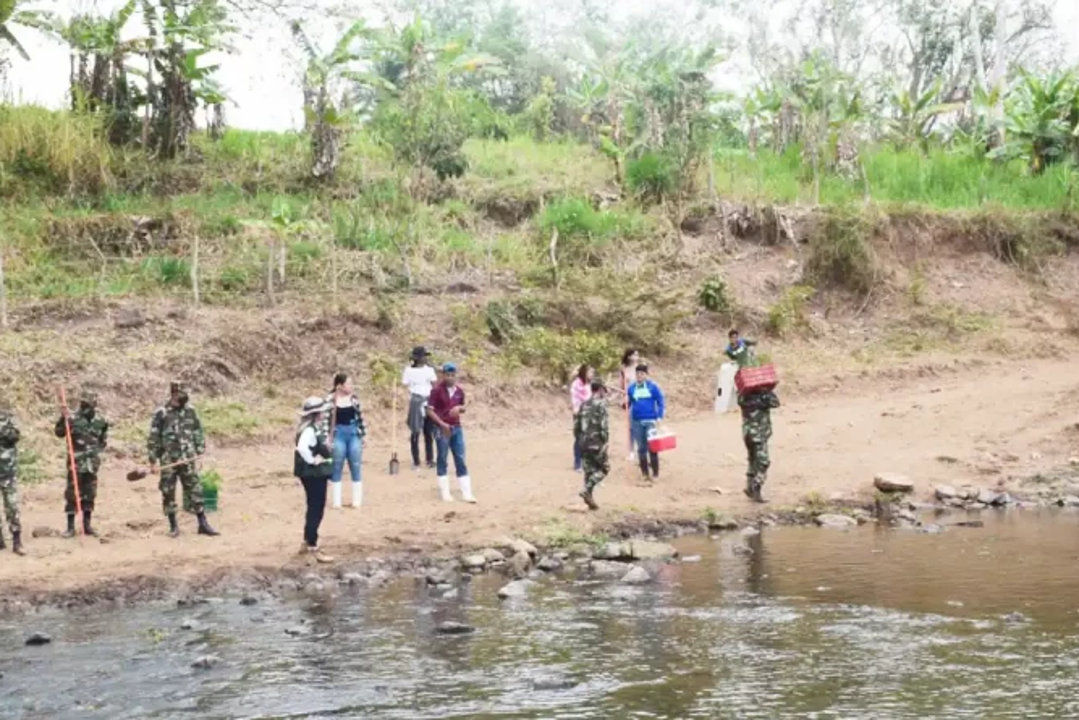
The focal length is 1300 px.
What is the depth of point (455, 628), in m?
10.000
